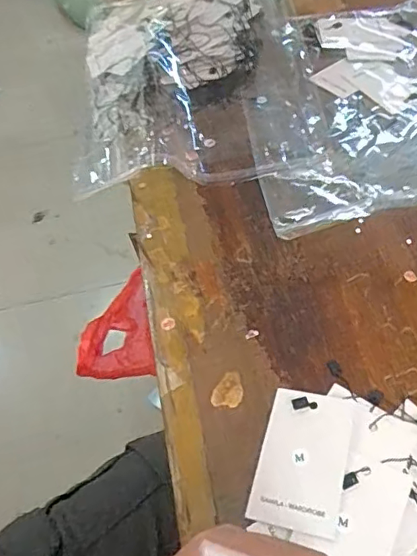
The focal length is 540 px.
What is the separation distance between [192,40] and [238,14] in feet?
0.243

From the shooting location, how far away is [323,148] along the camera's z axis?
477 mm

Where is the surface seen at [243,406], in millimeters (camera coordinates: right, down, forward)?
(23, 82, 348)

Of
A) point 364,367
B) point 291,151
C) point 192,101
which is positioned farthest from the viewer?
point 192,101

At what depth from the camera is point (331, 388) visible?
34.9cm

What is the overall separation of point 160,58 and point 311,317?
32.3cm

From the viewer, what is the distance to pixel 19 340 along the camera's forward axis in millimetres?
1303

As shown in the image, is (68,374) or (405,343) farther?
(68,374)

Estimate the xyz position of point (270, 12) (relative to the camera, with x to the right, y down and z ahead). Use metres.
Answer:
(0.072, -0.312, 0.609)

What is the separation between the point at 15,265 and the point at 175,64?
107.9cm

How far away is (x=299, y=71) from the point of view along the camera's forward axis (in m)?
0.545

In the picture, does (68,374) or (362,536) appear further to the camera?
(68,374)

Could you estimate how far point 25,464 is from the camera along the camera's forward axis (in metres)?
1.206

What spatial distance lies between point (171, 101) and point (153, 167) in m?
0.097

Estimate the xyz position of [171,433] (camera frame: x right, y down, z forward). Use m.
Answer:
(-0.023, 0.098, 0.347)

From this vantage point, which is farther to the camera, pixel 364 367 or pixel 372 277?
pixel 372 277

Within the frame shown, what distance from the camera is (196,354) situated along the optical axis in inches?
14.74

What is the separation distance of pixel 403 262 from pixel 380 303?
0.143 feet

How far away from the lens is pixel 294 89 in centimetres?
53.6

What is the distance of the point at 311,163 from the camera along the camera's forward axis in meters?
0.466

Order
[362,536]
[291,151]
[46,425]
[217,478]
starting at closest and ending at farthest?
1. [362,536]
2. [217,478]
3. [291,151]
4. [46,425]

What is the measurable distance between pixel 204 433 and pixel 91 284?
107.3cm

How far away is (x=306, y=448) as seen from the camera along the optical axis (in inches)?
12.83
